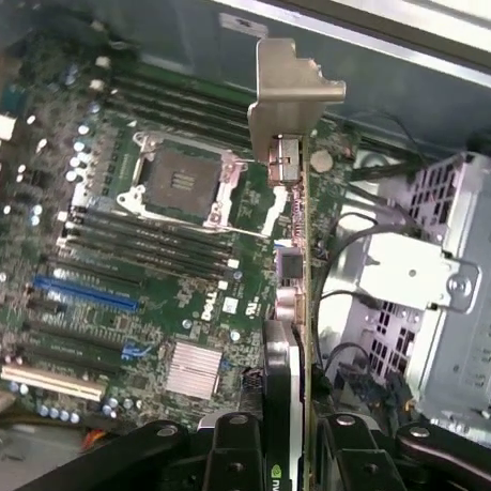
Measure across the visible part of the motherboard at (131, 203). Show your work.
Real size: about 31.6 cm
Edge pixels: (111, 421), (144, 63)
Size in pixels = sqrt((144 - 111)^2 + (421 - 63)^2) = 360 px
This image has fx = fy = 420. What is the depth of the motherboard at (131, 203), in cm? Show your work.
Distance from the camera = focal length * real size / size in pixels = 420 * 31.6 / 360 = 36.9 cm
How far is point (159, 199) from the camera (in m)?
0.370
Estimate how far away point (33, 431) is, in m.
0.354
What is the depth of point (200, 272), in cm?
37.4
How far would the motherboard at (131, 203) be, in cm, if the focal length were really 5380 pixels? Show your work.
Distance from the camera = focal length * real size / size in pixels = 5380 * 31.6 / 360 = 472.2 cm
